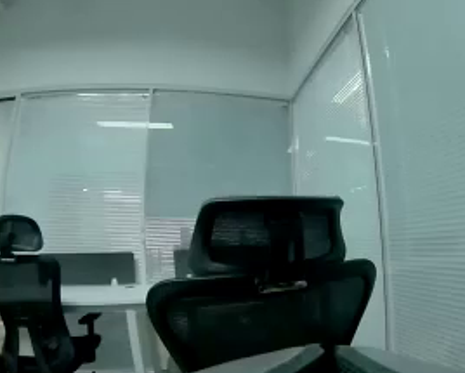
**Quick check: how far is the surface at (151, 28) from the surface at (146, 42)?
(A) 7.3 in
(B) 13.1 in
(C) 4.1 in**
A

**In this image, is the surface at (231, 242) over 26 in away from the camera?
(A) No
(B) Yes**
A

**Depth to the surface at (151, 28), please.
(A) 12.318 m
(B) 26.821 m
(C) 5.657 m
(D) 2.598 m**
D

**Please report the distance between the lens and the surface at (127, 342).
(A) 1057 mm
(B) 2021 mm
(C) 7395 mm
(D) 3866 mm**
B

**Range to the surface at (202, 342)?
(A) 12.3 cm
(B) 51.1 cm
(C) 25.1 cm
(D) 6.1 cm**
B

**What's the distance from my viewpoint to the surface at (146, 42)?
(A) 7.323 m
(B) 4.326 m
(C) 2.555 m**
C

